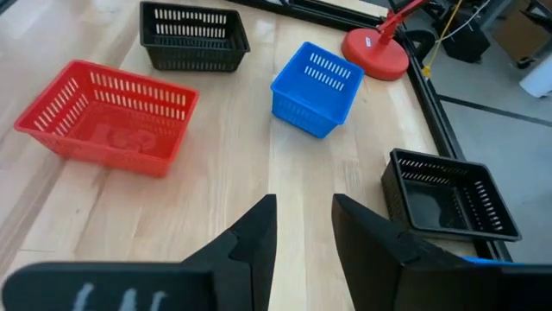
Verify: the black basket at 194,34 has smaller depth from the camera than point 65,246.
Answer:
nope
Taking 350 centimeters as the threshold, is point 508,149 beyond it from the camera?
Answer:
nope
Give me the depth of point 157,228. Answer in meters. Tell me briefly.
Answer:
From the viewpoint of this photo, point 157,228 is 0.296 meters away.
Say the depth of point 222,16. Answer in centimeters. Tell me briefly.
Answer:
In camera coordinates, point 222,16 has a depth of 48.0 centimeters.
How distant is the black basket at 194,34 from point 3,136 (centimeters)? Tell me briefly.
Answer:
The vector from point 3,136 to the black basket at 194,34 has a length of 30.7 centimeters.
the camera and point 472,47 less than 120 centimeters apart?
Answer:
nope
